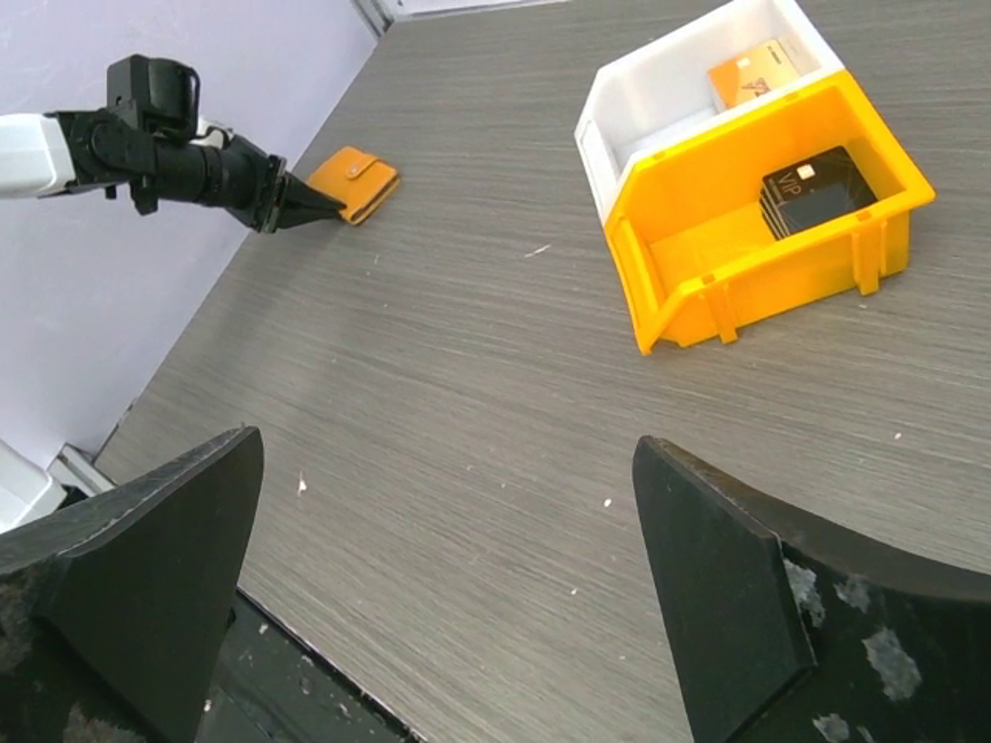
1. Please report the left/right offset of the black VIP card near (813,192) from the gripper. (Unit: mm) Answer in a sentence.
The lateral offset of the black VIP card near (813,192) from the gripper fingertips is 241 millimetres to the right.
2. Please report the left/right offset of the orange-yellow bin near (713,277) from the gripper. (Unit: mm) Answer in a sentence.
The lateral offset of the orange-yellow bin near (713,277) from the gripper fingertips is 156 millimetres to the right.
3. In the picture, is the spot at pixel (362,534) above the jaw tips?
No.
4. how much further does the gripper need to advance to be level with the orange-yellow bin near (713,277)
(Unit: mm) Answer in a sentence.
The orange-yellow bin near (713,277) lies ahead of the gripper tips, along the gripper axis, by 216 millimetres.
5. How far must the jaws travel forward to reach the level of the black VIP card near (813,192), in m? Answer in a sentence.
The fingertips would draw even with the black VIP card near (813,192) after a forward move of 0.293 metres.
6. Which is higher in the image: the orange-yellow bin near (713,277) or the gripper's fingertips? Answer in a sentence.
The orange-yellow bin near (713,277) is higher in the image.
